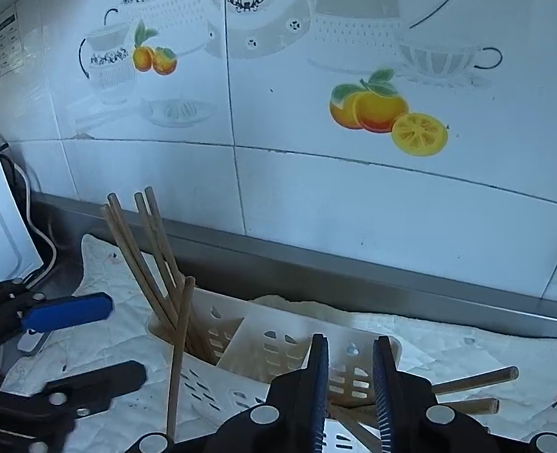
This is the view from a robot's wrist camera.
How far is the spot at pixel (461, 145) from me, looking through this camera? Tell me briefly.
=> 259 mm.
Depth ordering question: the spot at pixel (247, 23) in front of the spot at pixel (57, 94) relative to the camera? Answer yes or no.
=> yes
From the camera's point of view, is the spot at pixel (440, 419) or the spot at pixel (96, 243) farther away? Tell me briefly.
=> The spot at pixel (96, 243) is further away.
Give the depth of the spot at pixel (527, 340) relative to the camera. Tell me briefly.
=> 281 mm, roughly.
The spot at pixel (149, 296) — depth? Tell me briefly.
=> Approximately 282 mm.
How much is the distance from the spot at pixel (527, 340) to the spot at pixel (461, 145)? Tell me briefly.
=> 204 mm
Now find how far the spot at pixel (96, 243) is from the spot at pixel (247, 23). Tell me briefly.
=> roughly 387 mm
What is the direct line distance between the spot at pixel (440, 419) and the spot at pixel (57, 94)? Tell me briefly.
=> Best guess: 571 mm.
